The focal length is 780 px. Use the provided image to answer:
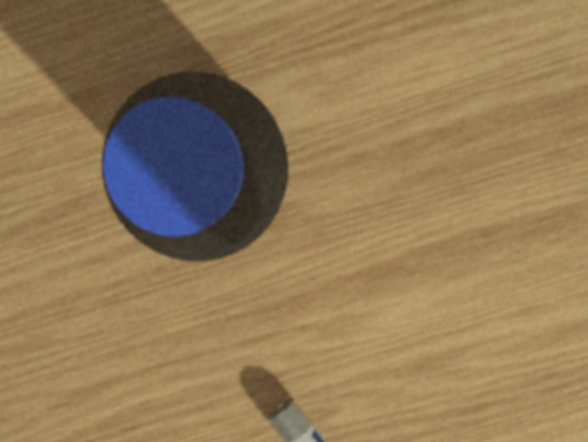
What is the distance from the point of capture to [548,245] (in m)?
0.32

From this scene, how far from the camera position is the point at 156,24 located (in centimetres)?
31.5

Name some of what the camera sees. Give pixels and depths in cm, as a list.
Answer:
- bottle (195, 167): 17.6 cm

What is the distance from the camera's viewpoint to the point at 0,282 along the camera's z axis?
0.32m

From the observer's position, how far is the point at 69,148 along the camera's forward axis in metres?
0.32

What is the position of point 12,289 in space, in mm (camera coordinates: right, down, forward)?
(-116, 29, 321)

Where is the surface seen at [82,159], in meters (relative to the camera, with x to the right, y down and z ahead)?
(-0.084, -0.023, 0.318)

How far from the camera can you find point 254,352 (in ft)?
1.06

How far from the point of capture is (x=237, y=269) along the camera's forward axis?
321mm

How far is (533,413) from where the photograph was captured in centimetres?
32.6

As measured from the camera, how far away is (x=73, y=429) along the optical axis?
1.065 feet
